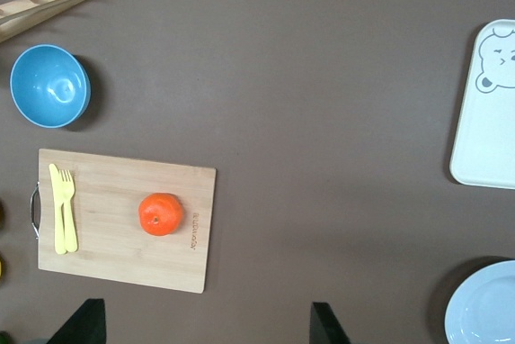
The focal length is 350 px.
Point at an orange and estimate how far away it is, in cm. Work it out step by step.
Location: (160, 210)
Endpoints: (138, 214), (182, 214)
Size in the image = 182 - 138 = 44 px
Real size ≈ 7.4 cm
Distance from the camera = focal length × real size / size in the image = 350 × 7.4 / 44 = 58.9 cm
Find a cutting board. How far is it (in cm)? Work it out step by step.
Location: (116, 250)
Endpoints: (41, 211), (209, 231)
Size in the image = √((209 - 41)² + (231 - 211)²) = 169 px
Real size ≈ 32.5 cm
Distance from the camera = focal length × real size / size in the image = 350 × 32.5 / 169 = 67.3 cm
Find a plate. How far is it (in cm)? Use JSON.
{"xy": [480, 315], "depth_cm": 63.2}
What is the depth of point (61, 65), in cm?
60.1
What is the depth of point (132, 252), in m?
0.660
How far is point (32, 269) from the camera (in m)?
0.692
